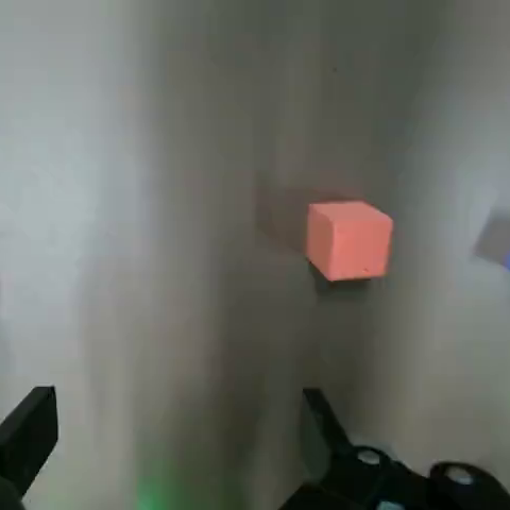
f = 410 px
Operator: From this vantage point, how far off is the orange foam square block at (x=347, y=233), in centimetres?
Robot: Roughly 39.2 cm.
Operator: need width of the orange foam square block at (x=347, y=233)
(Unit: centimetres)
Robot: Roughly 8.4 cm.
